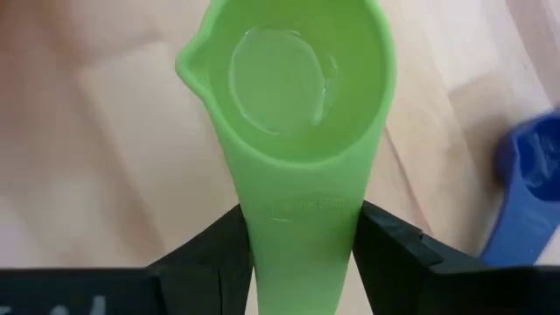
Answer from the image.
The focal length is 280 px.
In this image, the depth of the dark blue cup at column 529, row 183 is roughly 16.6 centimetres.
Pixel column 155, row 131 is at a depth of 13.4 centimetres.
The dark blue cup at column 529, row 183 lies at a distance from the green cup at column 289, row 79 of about 16.9 centimetres.
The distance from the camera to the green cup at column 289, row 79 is 8.7 centimetres.
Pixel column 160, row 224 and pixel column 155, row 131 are 4.4 centimetres apart.
